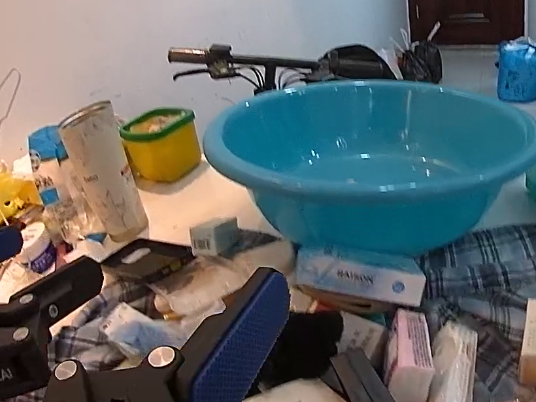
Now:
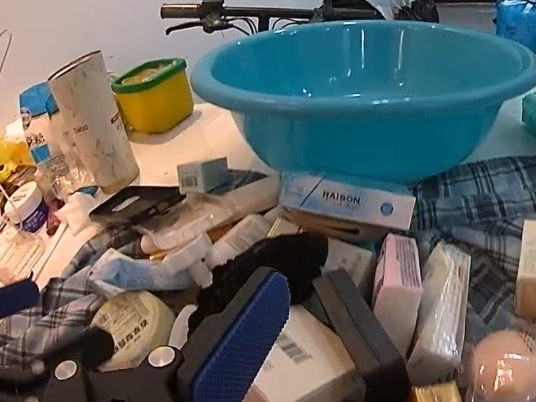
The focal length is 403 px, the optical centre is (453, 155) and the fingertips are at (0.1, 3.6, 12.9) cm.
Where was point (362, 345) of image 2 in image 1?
out of view
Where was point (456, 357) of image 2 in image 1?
out of view
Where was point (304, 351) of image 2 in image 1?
out of view
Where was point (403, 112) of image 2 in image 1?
[412, 197]
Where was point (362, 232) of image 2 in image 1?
[374, 306]
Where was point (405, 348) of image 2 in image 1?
out of view
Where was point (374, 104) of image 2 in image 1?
[383, 190]
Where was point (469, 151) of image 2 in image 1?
[475, 221]
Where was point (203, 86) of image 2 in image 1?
[215, 156]
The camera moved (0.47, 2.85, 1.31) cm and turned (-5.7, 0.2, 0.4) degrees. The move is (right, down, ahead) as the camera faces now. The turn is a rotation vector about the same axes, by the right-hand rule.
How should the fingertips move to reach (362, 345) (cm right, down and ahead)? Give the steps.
Match in image 1: out of view, so can't triangulate
Depth ≈ 16.0 cm
Right of the camera ≈ -4.0 cm
Down from the camera ≈ 8.3 cm
Offset = (right, down, depth) − fingertips = (-4.0, 8.3, 16.0) − (0.1, 3.6, 12.9) = (-4.1, 4.7, 3.1) cm
Between the fingers? no
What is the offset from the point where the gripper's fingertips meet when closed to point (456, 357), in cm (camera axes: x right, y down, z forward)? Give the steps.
Match in image 1: out of view, so can't triangulate
Depth ≈ 17.7 cm
Right of the camera ≈ 0.2 cm
Down from the camera ≈ 9.8 cm
Offset = (right, down, depth) − fingertips = (0.2, 9.8, 17.7) − (0.1, 3.6, 12.9) = (0.1, 6.2, 4.8) cm
Between the fingers? no
